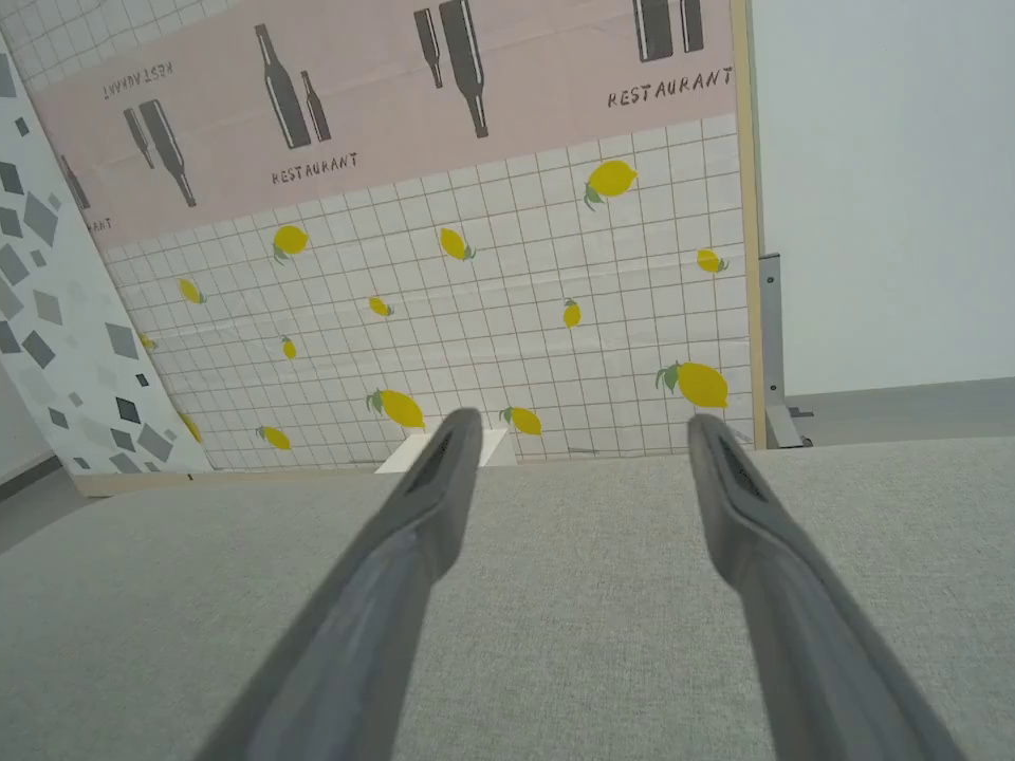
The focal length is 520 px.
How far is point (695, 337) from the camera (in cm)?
83.3
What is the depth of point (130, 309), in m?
1.063
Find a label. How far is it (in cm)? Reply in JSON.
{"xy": [666, 88], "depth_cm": 70.6}
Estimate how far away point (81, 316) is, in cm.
109.7
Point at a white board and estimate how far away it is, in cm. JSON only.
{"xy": [1000, 135], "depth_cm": 78.0}
